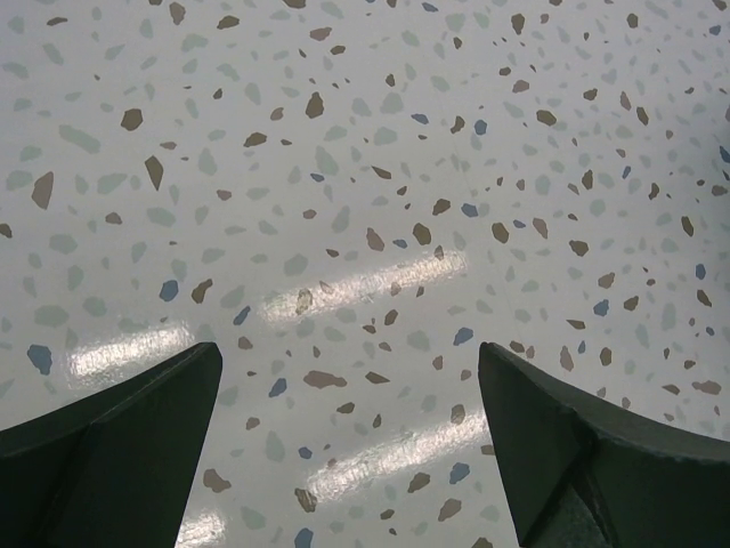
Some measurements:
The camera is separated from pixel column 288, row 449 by 12.2 inches.
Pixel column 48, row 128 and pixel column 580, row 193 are 17.2 inches apart.
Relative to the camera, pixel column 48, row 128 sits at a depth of 12.5 inches.
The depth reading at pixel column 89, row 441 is 3.1 inches.
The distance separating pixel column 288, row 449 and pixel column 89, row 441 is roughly 9.8 inches.
